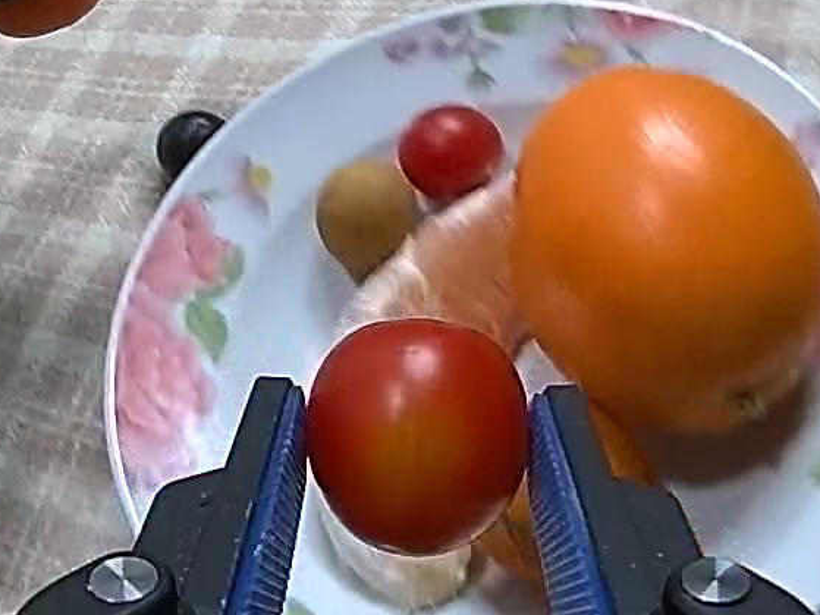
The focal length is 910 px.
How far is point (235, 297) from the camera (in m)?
0.218
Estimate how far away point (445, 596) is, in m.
0.166
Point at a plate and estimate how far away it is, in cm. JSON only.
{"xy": [233, 289], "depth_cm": 21.9}
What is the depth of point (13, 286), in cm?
26.5
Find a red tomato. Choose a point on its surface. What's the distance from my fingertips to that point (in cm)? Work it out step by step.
Where the fingertips would meet: pixel (413, 428), depth ≈ 12.9 cm
Red tomato: pixel (420, 416), depth ≈ 11.2 cm
Ahead = object depth − fingertip depth = 11.2 − 12.9 = -1.7 cm
Right of the fingertips ≈ 0.1 cm
Down from the fingertips ≈ -0.7 cm
Total distance = √(ahead² + right² + down²) = √((-1.7)² + 0.1² + (-0.7)²) = 1.8 cm
